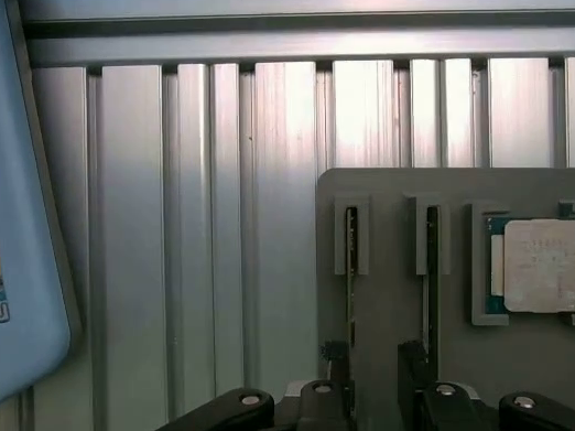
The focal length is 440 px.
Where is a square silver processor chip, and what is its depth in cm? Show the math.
Position in the image: (548, 254)
Edge pixels: (544, 219), (544, 312)
Apparent size = 312 - 219 = 93 px
Actual size ~ 4.3 cm
Distance from the camera = focal length * actual size / apparent size = 440 * 4.3 / 93 = 20.3 cm
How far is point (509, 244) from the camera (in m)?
0.20
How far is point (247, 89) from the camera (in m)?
0.23
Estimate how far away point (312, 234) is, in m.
0.22
